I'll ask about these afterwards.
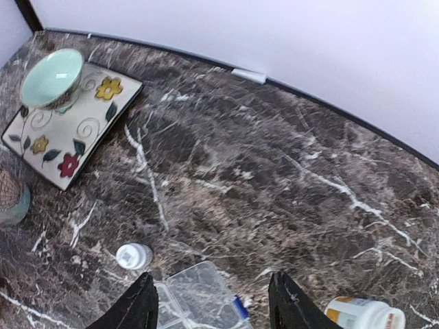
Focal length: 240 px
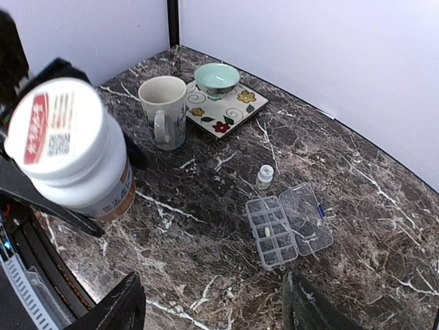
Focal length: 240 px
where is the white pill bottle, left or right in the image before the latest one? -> right
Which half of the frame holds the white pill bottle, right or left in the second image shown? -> left
